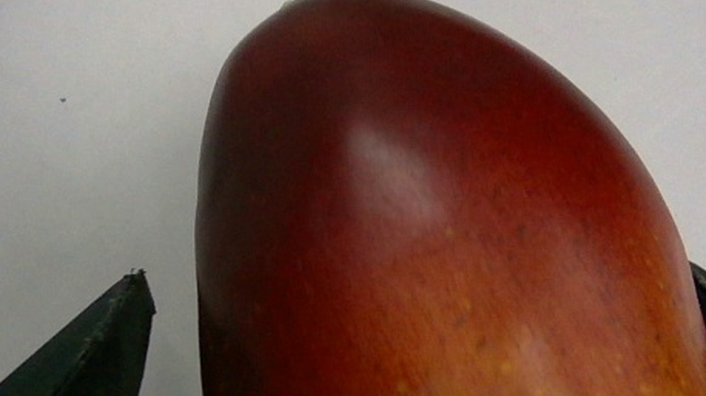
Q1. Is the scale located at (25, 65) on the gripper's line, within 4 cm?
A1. no

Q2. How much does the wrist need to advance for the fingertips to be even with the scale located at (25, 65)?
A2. 6.0 cm

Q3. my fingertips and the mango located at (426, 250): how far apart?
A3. 3.7 cm

